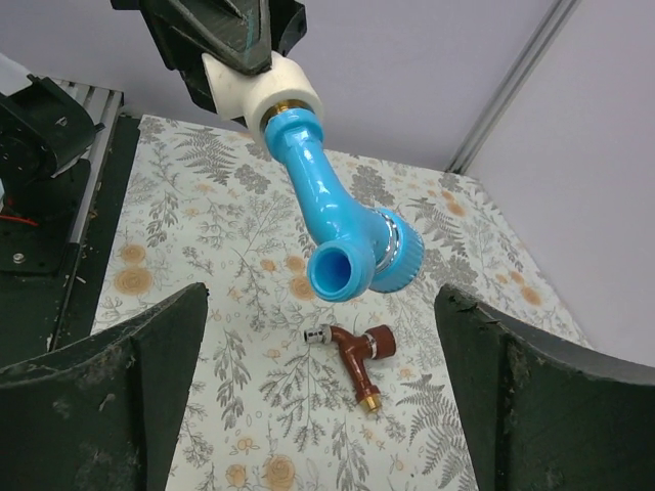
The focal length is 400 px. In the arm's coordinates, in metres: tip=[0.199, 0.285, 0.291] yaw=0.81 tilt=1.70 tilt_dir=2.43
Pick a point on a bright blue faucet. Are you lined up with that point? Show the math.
Bright blue faucet: pixel (369, 250)
Spot straight below the gripper: (320, 294)
Error right in the image ≈ 0.010 m
Error up in the image ≈ 0.005 m
Image right, in the arm's axes = (cos(yaw), sin(yaw)) = (cos(0.81), sin(0.81)) = (0.689, 0.724)
Image up, in the arm's axes = (-sin(yaw), cos(yaw)) = (-0.724, 0.689)
Move = error right × image right + error up × image up = 0.010 × (0.689, 0.724) + 0.005 × (-0.724, 0.689) = (0.003, 0.011) m
New position = tip + move = (0.199, 0.285) + (0.003, 0.011) = (0.202, 0.296) m
Distance to move = √(0.003² + 0.011²) = 0.011 m
Lined up (within 0.02 m)? 0.011 < 0.02, so yes
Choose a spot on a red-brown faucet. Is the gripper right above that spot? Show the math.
Red-brown faucet: pixel (376, 345)
Spot straight below the gripper: (320, 294)
Error right in the image ≈ 0.156 m
Error up in the image ≈ 0.162 m (as if seen from straight overhead; perspective puts the point's pixel below the landing spot)
Image right, in the arm's axes = (cos(yaw), sin(yaw)) = (cos(0.81), sin(0.81)) = (0.689, 0.724)
Image up, in the arm's axes = (-sin(yaw), cos(yaw)) = (-0.724, 0.689)
Move = error right × image right + error up × image up = 0.156 × (0.689, 0.724) + 0.162 × (-0.724, 0.689) = (-0.010, 0.225) m
New position = tip + move = (0.199, 0.285) + (-0.010, 0.225) = (0.189, 0.510) m
Distance to move = √((-0.010)² + 0.225²) = 0.225 m
Lined up (within 0.02 m)? 0.225 ≥ 0.02, so no
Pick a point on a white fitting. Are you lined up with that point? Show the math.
White fitting: pixel (239, 96)
Spot straight below the gripper: (320, 294)
Error right in the image ≈ -0.049 m
Error up in the image ≈ 0.097 m
Image right, in the arm's axes = (cos(yaw), sin(yaw)) = (cos(0.81), sin(0.81)) = (0.689, 0.724)
Image up, in the arm's axes = (-sin(yaw), cos(yaw)) = (-0.724, 0.689)
Move = error right × image right + error up × image up = -0.049 × (0.689, 0.724) + 0.097 × (-0.724, 0.689) = (-0.104, 0.031) m
New position = tip + move = (0.199, 0.285) + (-0.104, 0.031) = (0.095, 0.316) m
Distance to move = √((-0.104)² + 0.031²) = 0.109 m
Lined up (within 0.02 m)? 0.109 ≥ 0.02, so no
